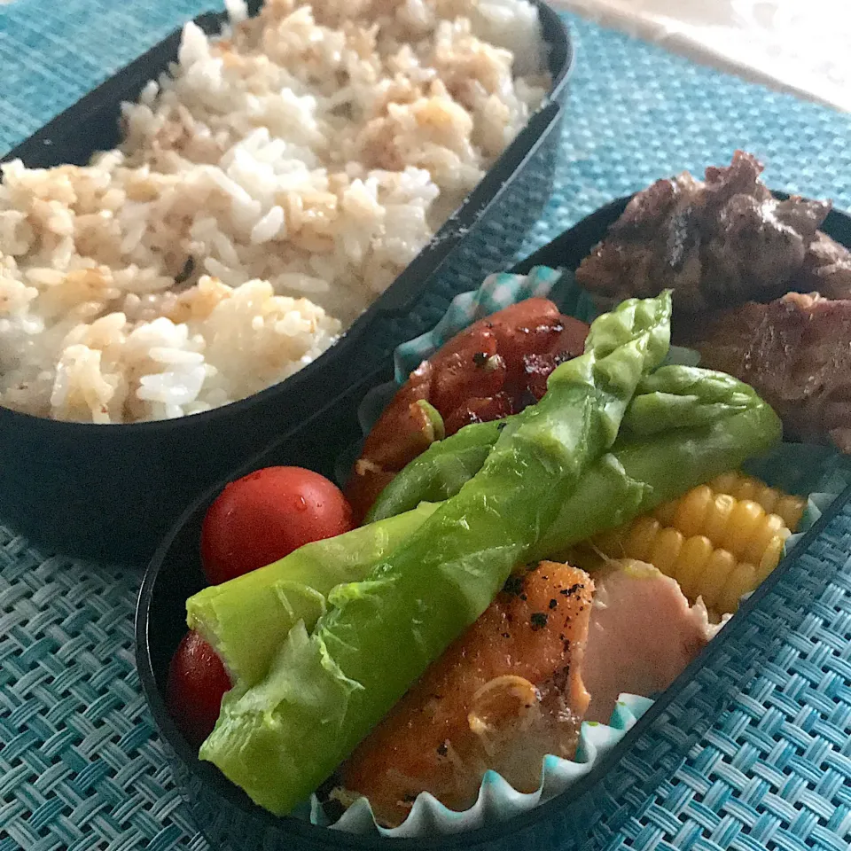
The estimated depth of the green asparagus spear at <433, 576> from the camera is 213 millimetres.
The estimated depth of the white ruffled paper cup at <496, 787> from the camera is 206 millimetres.
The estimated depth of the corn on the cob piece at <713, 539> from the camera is 246 millimetres.
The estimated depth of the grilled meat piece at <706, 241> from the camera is 290 millimetres.
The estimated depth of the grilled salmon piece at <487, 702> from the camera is 211 millimetres.
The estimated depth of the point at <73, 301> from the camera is 292 millimetres.
